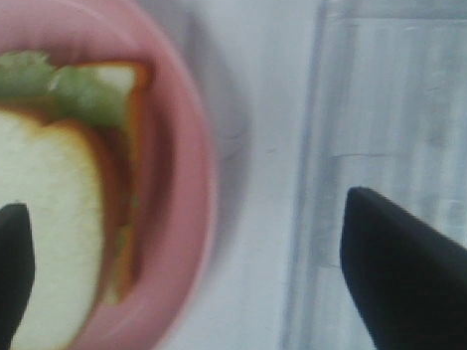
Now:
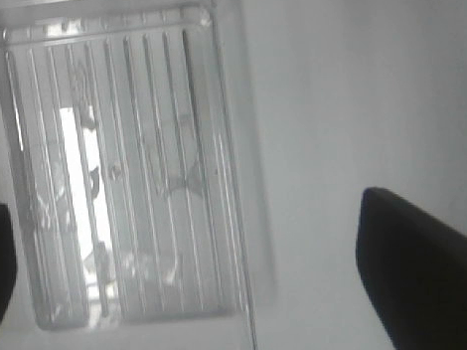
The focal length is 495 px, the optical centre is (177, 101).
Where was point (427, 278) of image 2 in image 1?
on the gripper
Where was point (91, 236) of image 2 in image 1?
hidden
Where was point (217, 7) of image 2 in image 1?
out of view
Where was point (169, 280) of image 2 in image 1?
out of view
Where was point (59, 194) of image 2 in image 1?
hidden
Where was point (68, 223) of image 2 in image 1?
hidden
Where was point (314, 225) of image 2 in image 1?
out of view
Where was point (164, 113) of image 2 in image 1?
out of view
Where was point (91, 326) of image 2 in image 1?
out of view
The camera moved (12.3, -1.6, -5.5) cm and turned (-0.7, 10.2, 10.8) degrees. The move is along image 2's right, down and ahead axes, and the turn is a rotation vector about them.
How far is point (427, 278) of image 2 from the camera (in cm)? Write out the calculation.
Same point in image 1: it moves with the camera, so can't triangulate
Depth by eye ≈ 9.2 cm
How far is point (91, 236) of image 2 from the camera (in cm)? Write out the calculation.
Same point in image 1: hidden, so can't triangulate
Depth by eye ≈ 28.5 cm
